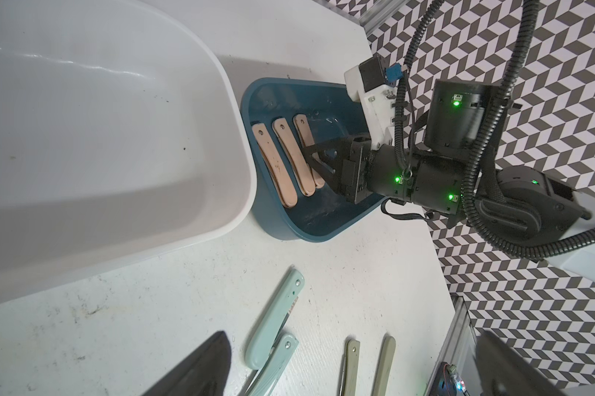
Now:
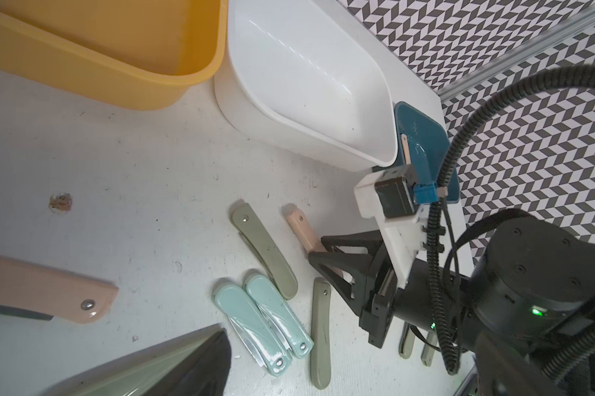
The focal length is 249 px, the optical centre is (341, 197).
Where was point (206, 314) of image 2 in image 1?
out of view
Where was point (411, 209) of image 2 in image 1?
moved
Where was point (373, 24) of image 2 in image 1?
out of view
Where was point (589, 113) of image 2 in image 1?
[549, 22]
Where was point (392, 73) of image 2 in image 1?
[273, 10]
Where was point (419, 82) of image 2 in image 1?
[327, 13]
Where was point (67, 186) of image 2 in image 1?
out of view
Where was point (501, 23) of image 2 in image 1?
out of view
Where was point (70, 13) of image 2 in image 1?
out of view
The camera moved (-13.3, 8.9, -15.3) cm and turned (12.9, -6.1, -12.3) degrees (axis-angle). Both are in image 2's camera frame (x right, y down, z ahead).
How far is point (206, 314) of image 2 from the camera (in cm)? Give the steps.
Match in image 1: out of view, so can't triangulate
Depth ≈ 20.5 cm
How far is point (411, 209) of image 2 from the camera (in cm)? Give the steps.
Match in image 1: it moved, so can't triangulate
Depth ≈ 18.3 cm
